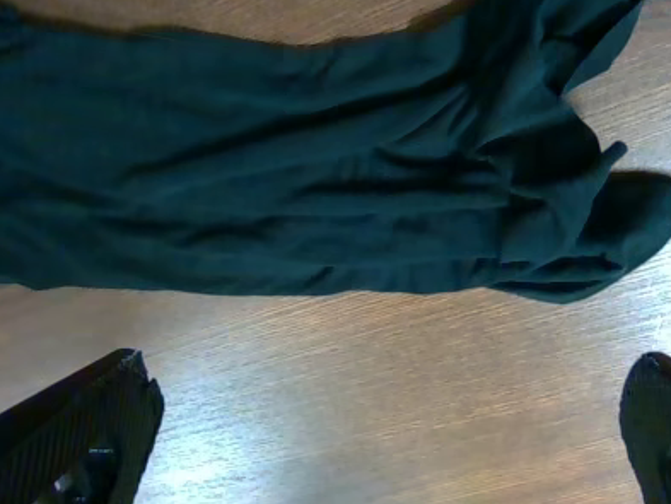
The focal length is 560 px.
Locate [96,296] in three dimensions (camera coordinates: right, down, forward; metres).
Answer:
(-0.157, 0.029, 0.385)

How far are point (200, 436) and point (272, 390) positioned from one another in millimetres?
74

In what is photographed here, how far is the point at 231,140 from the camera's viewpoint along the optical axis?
0.316 metres

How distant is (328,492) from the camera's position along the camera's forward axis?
15.99 inches

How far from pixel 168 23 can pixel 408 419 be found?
0.278 metres

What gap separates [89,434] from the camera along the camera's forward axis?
0.264ft

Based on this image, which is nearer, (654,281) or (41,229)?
(654,281)

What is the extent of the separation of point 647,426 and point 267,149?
0.841ft

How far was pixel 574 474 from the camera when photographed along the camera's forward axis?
35.3 cm

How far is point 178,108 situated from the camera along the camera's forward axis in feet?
1.040

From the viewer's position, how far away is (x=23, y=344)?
1.365 ft

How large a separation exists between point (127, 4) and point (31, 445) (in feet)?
0.953

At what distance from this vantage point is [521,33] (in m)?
0.248

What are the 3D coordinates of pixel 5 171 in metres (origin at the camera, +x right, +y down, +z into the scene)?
(-0.204, -0.051, 0.361)

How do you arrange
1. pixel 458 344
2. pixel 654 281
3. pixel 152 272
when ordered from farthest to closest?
pixel 152 272 > pixel 458 344 > pixel 654 281

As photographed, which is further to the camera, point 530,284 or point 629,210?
point 530,284

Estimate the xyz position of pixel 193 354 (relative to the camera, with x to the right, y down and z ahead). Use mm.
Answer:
(-94, 68, 385)

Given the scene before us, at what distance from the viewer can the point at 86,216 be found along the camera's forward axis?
35.9 cm

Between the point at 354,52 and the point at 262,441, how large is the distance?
271 mm

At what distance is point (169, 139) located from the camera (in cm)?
32.5

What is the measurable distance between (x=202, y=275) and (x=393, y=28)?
0.615 feet

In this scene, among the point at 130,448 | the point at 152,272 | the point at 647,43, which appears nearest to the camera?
the point at 130,448

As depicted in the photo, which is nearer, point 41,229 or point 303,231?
point 303,231
